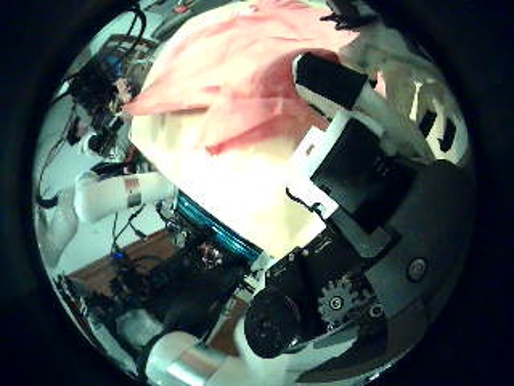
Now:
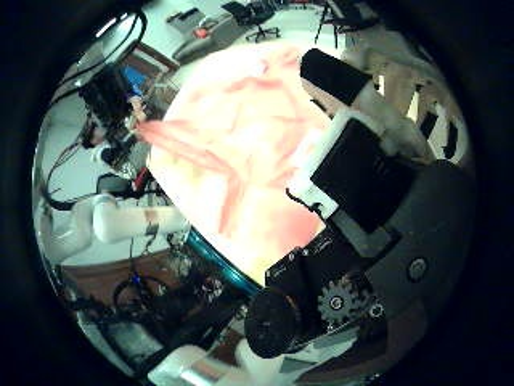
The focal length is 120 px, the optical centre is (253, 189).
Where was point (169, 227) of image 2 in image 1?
[153, 194]
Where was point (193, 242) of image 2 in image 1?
[182, 208]
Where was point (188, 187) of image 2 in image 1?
[169, 143]
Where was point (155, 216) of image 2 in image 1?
[136, 184]
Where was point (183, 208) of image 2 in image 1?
[167, 169]
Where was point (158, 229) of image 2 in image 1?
[141, 198]
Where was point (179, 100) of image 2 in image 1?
[158, 63]
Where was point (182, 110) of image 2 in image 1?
[161, 69]
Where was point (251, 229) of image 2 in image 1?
[244, 177]
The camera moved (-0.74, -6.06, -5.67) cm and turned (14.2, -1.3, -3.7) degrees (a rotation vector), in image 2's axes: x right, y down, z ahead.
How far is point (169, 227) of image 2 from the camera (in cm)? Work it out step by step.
In image 1: (153, 194)
Lens distortion: too large to triangulate
Estimated depth ≈ 34.9 cm
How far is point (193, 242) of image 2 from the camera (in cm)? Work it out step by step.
In image 1: (182, 208)
Lens distortion: too large to triangulate
Estimated depth ≈ 40.9 cm
